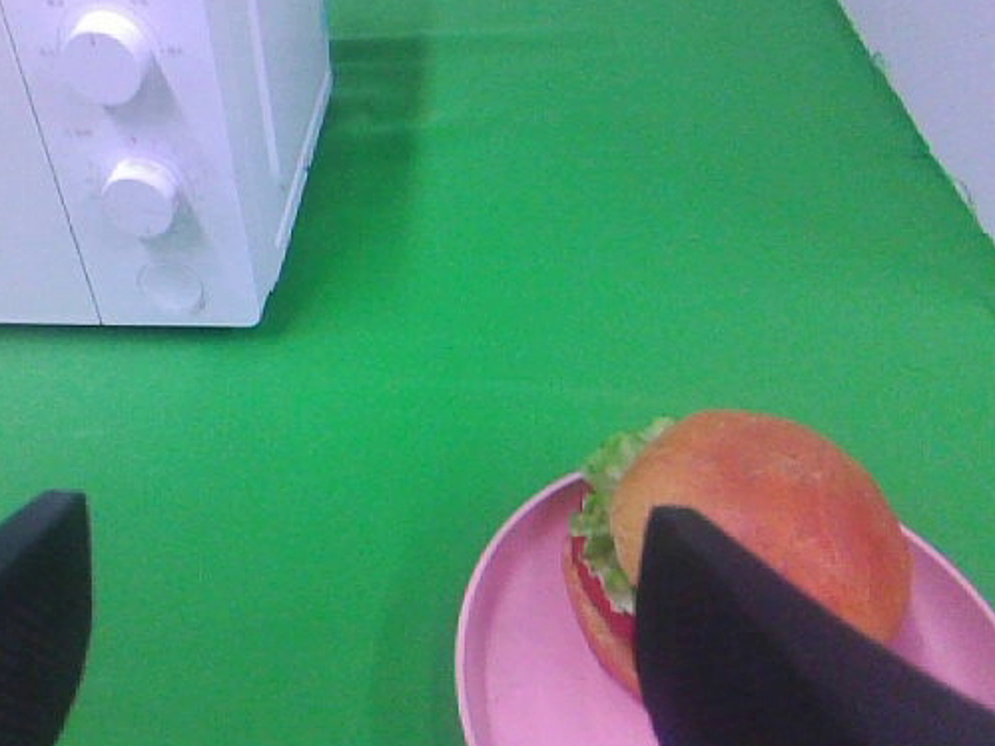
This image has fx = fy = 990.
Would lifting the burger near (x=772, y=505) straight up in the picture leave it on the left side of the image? no
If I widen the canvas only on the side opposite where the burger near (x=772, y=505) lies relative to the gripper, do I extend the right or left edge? left
